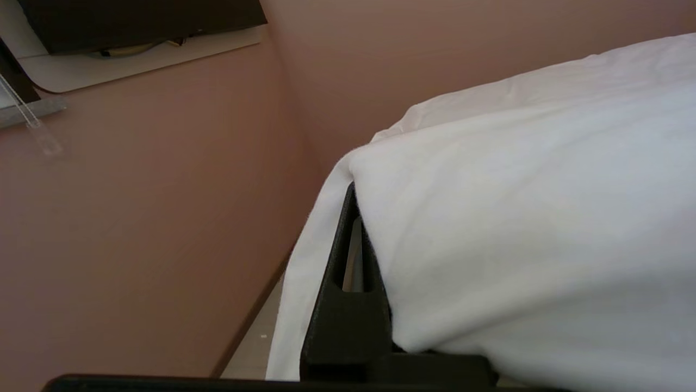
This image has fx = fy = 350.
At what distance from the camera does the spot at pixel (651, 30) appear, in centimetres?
162.3 cm
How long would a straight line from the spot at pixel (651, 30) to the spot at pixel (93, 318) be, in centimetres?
244.6 cm
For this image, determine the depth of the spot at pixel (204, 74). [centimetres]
141.5 cm
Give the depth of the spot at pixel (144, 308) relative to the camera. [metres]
1.093 m
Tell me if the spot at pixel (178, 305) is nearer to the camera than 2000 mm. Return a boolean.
true
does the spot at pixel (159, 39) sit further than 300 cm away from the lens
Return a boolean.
false
